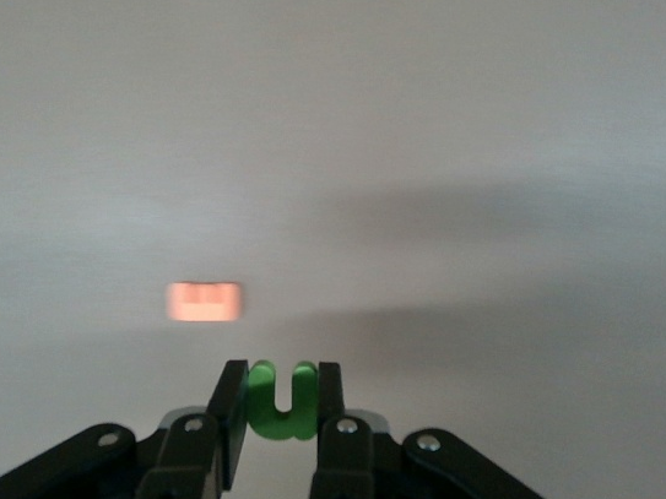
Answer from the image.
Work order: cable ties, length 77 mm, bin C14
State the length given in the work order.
77 mm

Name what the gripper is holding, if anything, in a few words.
a green U-shaped piece

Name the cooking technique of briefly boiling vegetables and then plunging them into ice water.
blanching

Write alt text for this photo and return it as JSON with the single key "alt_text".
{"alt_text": "Black gripper fingers holding a green U-shaped piece above a grey surface with a blurred orange piece on it"}

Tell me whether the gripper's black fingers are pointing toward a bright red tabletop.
The fingers are black, but the surface beyond them is grey, not bright red.

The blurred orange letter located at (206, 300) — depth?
approx. 25.3 centimeters

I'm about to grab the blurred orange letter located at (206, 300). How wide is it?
approx. 2.0 centimeters

